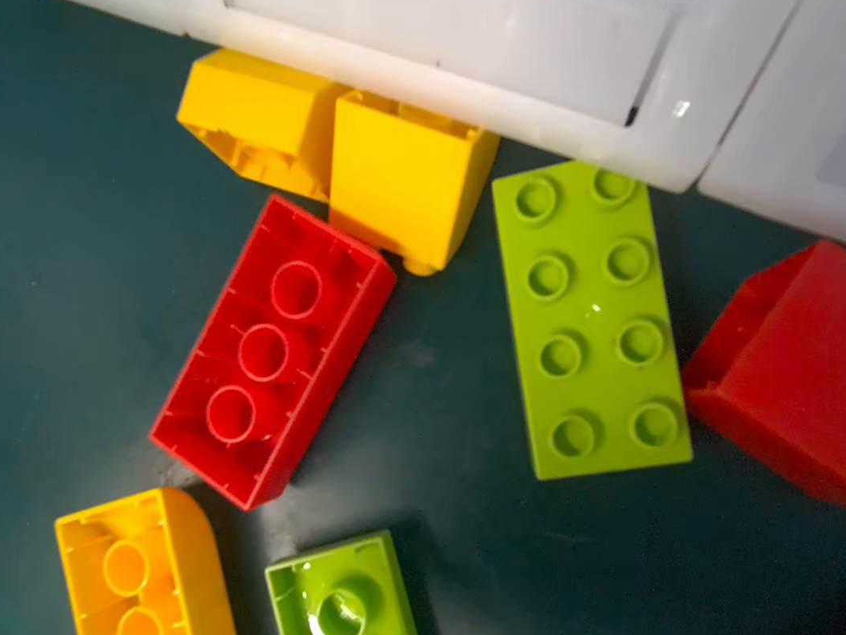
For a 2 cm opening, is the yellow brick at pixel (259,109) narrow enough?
no
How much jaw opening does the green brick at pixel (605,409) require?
approx. 3 cm
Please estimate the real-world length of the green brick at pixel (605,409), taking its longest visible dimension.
approx. 6 cm
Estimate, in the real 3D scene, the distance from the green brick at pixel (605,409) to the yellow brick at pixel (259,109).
approx. 10 cm
